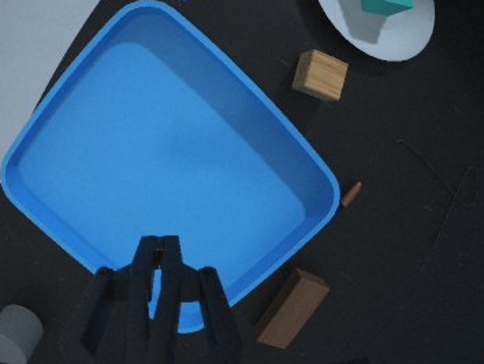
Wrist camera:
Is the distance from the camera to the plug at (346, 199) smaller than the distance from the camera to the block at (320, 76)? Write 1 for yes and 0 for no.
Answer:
0
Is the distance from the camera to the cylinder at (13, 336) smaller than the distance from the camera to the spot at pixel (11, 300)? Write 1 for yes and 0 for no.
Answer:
1
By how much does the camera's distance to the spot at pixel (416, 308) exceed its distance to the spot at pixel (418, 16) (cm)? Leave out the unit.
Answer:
11.7
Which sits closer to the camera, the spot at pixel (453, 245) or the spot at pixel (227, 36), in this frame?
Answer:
spot at pixel (227, 36)
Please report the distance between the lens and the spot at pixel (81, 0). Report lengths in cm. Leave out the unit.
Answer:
77.6
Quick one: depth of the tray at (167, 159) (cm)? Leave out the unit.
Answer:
29.2
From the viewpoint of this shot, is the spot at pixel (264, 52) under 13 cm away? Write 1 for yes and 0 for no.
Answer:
0
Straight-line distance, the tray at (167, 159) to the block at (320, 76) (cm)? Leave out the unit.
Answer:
16.0
